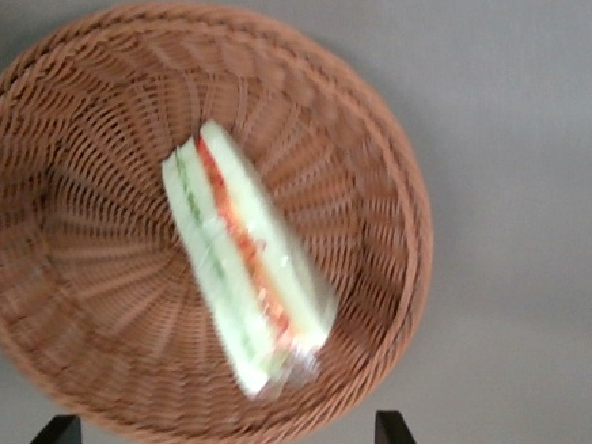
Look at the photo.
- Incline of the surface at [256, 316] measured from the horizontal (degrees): 41
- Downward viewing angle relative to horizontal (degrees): 70
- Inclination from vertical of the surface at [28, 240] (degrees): 31
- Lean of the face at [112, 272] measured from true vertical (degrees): 86
